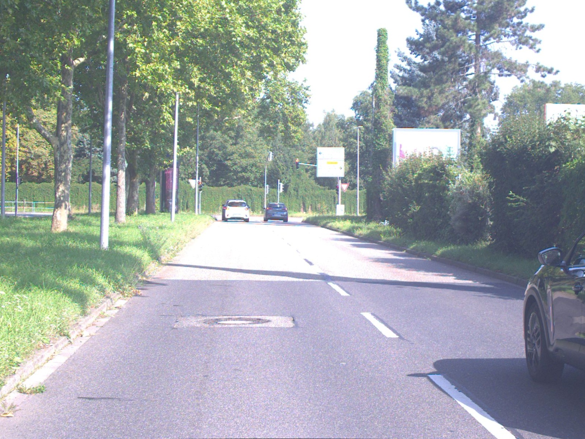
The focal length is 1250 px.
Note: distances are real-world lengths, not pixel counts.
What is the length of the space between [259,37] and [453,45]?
37875 mm

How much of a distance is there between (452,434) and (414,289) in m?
13.5

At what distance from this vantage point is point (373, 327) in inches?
603

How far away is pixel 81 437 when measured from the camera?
321 inches

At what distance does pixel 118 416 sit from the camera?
899 cm

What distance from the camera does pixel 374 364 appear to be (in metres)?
11.7

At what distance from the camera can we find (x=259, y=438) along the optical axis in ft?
26.8

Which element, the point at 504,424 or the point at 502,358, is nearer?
the point at 504,424

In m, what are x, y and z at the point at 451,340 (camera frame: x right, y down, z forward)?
(1.76, 1.32, 13.88)

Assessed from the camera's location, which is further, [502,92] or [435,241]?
[502,92]

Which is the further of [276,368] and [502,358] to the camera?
[502,358]

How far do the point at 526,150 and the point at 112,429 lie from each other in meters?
19.6

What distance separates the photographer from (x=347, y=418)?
29.3 ft

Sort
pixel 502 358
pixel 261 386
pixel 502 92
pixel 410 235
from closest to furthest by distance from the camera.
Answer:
pixel 261 386 → pixel 502 358 → pixel 410 235 → pixel 502 92

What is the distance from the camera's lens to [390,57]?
72031 millimetres

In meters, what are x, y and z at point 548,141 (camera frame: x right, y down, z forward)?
(5.27, -1.60, 25.80)

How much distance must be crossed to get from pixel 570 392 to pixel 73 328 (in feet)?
17.8

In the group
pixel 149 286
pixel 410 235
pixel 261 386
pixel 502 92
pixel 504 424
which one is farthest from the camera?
pixel 502 92

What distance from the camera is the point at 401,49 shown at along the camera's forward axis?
237 ft

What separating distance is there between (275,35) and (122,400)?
1094 inches

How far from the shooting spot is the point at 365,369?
37.7 feet

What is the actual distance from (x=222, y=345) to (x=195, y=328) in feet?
6.52

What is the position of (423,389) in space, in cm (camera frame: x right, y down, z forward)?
(107, 137, 1024)
